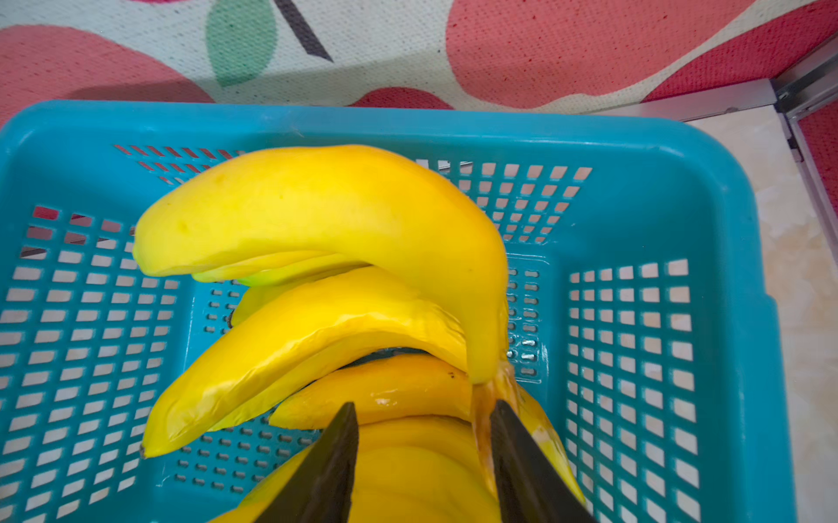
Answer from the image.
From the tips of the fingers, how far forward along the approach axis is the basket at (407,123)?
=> About 2.8 in.
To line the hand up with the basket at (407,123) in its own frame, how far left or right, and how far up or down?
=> Left 0.3 in, up 3.1 in.
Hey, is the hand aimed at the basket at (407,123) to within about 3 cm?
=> Nope.
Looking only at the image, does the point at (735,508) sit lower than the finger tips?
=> Yep.
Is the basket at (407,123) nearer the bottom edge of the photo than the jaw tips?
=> Nope.
